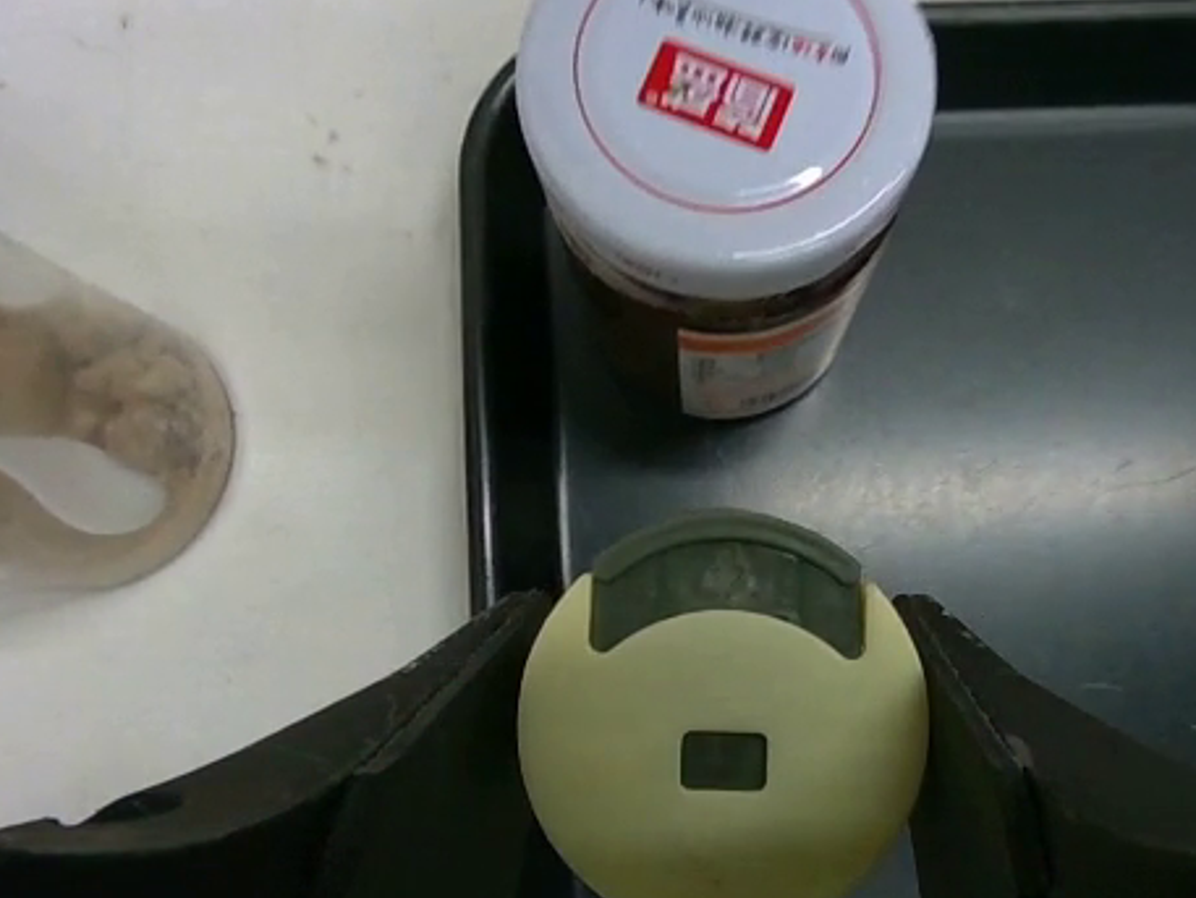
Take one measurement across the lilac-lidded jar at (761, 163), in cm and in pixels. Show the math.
Real span ≈ 5.9 cm
Endpoints: (519, 65), (894, 218)
Span in the image = √((894 − 519)² + (218 − 65)²) = 405 px
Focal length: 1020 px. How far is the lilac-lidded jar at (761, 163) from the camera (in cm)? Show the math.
Depth = focal length × real span ÷ span in the image = 1020 × 5.9 ÷ 405 = 14.9 cm
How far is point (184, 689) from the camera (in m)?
0.223
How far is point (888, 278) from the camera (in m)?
0.244
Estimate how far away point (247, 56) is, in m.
0.244
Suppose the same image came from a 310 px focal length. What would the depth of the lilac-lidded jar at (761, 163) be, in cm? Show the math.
Depth = focal length × real span ÷ span in the image = 310 × 5.9 ÷ 405 = 4.5 cm
